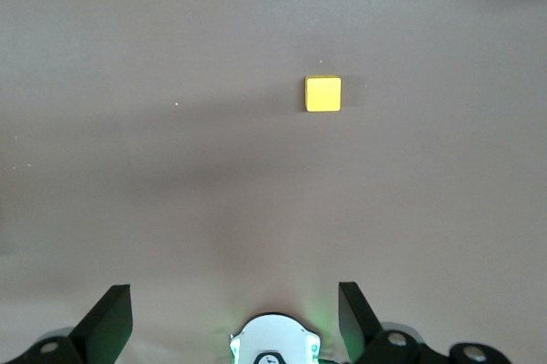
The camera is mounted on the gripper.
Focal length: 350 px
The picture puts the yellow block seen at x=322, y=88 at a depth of 0.52 metres.
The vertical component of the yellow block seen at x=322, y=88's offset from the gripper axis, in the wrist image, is 0.13 metres up.
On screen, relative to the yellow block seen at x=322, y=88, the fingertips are lower.
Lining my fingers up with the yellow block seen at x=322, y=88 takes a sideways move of 0.11 metres right.
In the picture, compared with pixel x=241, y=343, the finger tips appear higher.
